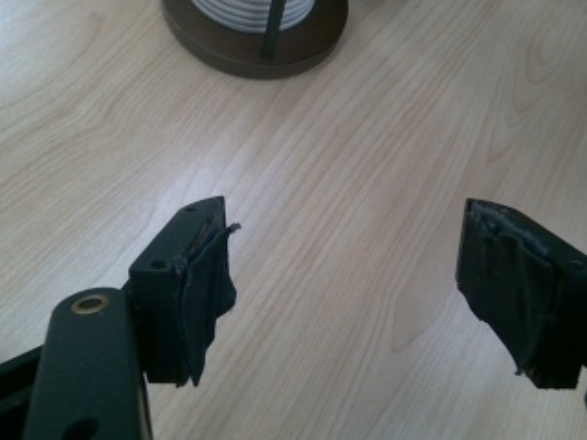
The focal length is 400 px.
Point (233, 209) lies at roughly 19.2 cm from the camera.
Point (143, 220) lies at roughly 18.3 cm from the camera.
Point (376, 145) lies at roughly 21.9 cm from the camera.
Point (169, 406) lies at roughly 16.0 cm from the camera.
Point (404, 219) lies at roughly 20.7 cm from the camera.
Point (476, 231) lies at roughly 9.8 cm from the camera.
